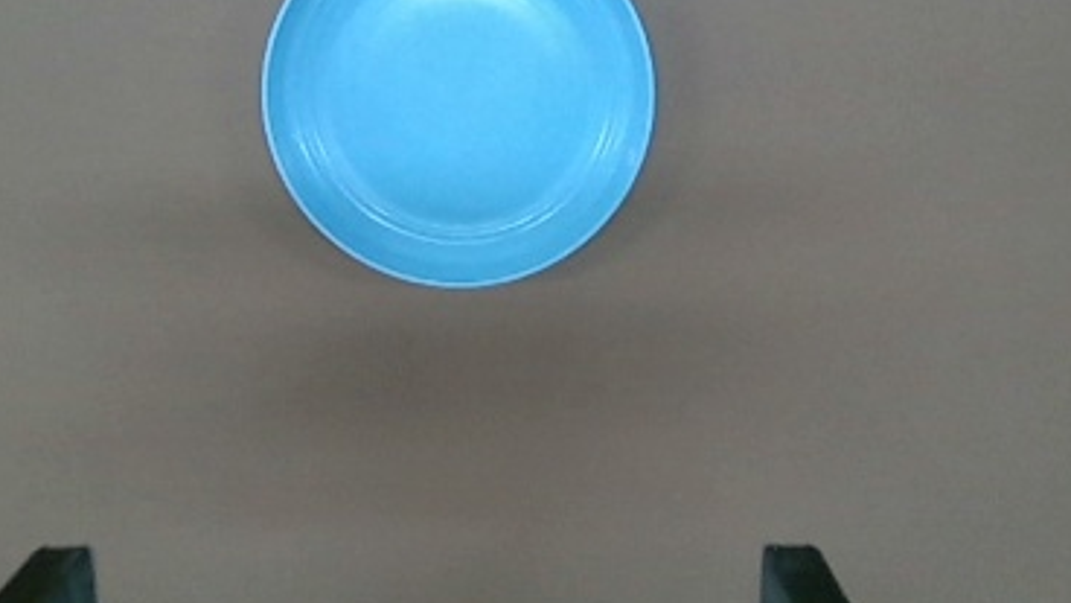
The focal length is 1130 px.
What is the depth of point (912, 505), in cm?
64.0
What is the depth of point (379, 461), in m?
0.627
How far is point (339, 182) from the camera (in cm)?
58.7
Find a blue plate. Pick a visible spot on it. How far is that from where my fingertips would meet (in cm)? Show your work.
Where the fingertips would meet: pixel (432, 570), depth ≈ 16.4 cm
Blue plate: pixel (458, 80), depth ≈ 58.6 cm
Forward = object depth − fingertip depth = 58.6 − 16.4 = 42.2 cm
Right of the fingertips ≈ -1.3 cm
Down from the fingertips ≈ -9.5 cm
Straight-line distance = √(forward² + right² + down²) = √(42.2² + (-1.3)² + (-9.5)²) = 43.3 cm
